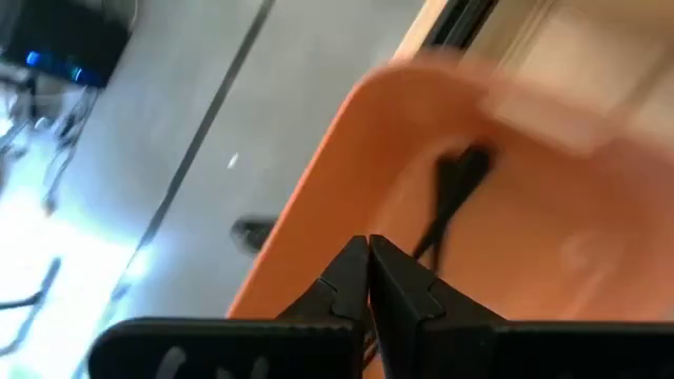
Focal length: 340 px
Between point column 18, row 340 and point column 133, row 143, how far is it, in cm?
177.9 cm.

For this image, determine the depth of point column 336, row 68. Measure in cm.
136.4 cm.

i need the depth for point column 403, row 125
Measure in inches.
7.9 in.

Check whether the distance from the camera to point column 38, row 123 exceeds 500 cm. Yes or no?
No.

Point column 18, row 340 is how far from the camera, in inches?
95.7 in.

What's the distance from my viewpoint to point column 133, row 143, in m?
2.017 m.

